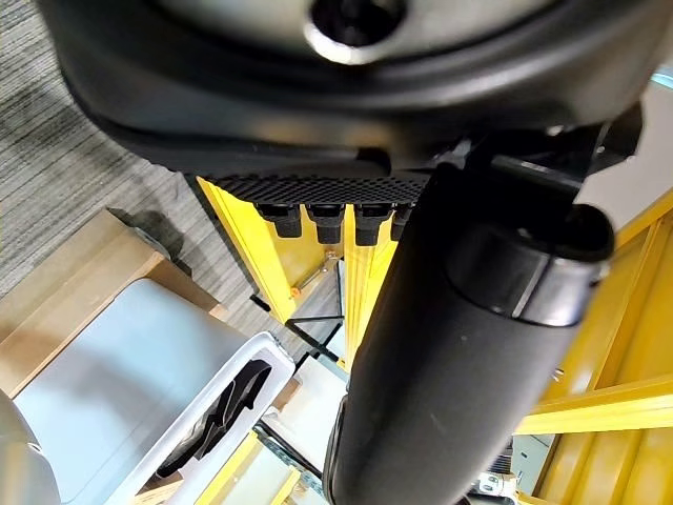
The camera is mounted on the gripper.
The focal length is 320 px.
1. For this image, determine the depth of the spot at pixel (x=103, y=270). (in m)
0.717
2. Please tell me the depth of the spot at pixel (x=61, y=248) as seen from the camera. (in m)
0.674
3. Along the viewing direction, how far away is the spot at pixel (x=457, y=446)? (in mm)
72
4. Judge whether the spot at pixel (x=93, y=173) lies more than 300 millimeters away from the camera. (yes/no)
Yes.
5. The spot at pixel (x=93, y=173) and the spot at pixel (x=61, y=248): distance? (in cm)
17.9
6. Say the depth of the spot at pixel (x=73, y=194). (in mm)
640
